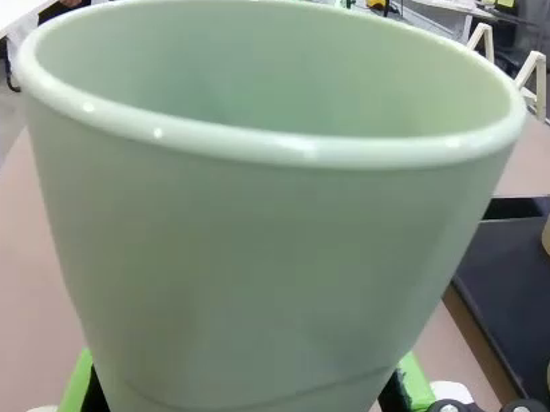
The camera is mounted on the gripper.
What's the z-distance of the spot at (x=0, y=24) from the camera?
74.8 cm
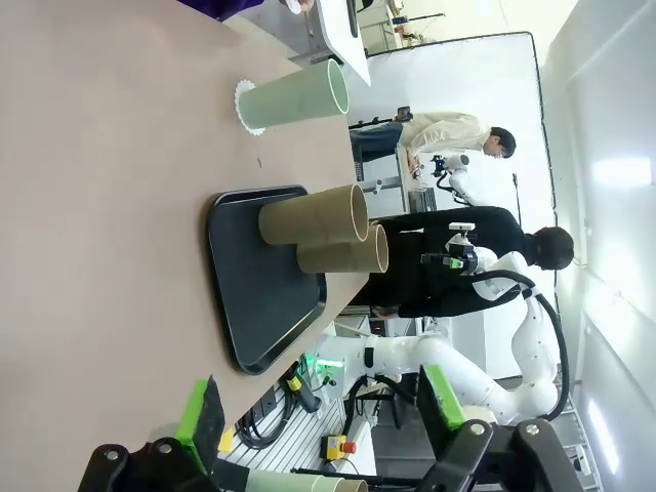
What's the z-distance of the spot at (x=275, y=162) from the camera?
64.8 cm
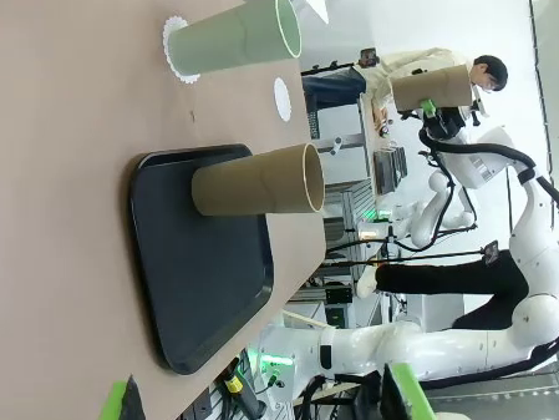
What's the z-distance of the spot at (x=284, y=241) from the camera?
88.9 cm
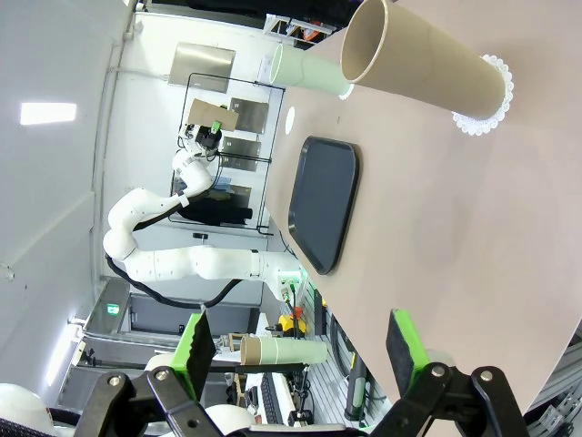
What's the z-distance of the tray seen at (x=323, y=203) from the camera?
71.2 cm
